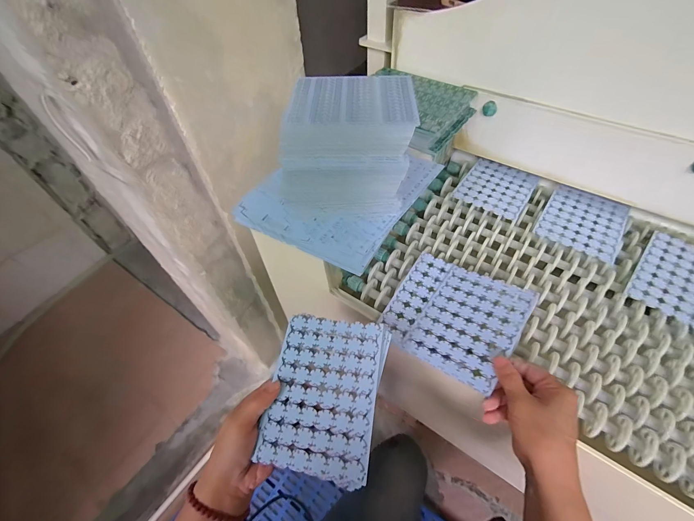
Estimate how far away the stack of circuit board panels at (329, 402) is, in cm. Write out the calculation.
Edge pixels: (339, 321), (308, 475)
Actual size: about 17.0 cm
Apparent size = sqrt((339 - 308)^2 + (475 - 321)^2) = 157 px
Focal length: about 320 px
Distance = focal length * actual size / apparent size = 320 * 17.0 / 157 = 34.6 cm
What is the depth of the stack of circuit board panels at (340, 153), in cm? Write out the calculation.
Edge pixels: (281, 124), (419, 124)
Actual size: about 16.7 cm
Apparent size = 419 - 281 = 138 px
Distance = focal length * actual size / apparent size = 320 * 16.7 / 138 = 38.7 cm
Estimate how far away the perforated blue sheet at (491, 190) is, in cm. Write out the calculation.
Edge pixels: (465, 175), (528, 200)
Actual size: about 12.5 cm
Apparent size = sqrt((528 - 465)^2 + (200 - 175)^2) = 68 px
Distance = focal length * actual size / apparent size = 320 * 12.5 / 68 = 58.8 cm
